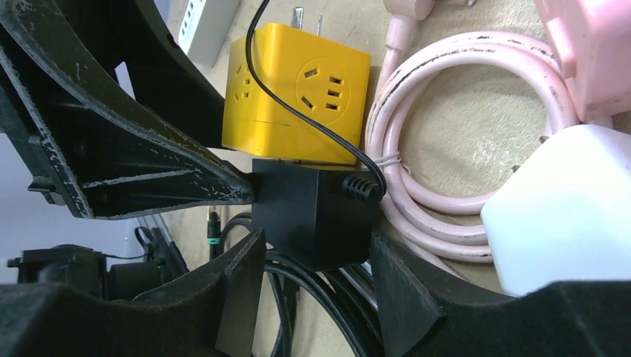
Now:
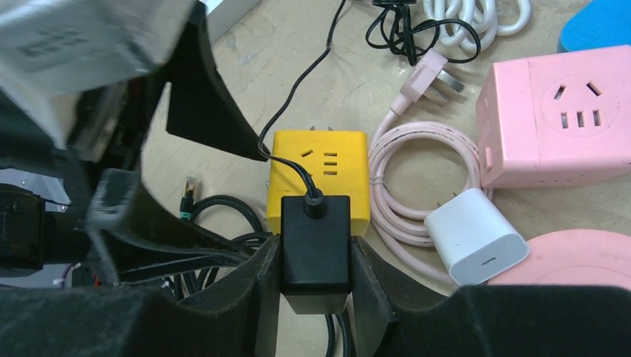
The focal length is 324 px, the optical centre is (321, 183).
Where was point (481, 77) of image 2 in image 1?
out of view
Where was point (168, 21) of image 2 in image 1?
out of view
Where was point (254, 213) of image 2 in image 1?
hidden
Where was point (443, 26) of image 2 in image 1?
out of view
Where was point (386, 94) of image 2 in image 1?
[383, 30]
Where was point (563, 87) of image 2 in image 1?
out of view
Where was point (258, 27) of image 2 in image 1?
[244, 21]
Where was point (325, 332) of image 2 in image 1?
out of view
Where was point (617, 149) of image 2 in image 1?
out of view
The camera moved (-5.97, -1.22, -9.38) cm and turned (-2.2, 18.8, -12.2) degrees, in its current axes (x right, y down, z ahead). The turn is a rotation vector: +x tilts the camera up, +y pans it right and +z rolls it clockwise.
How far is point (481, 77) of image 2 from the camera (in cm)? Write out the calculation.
In image 1: out of view, so can't triangulate
Depth by eye ≈ 23.2 cm
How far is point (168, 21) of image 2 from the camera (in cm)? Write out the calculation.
In image 1: out of view, so can't triangulate
Depth by eye ≈ 9.0 cm
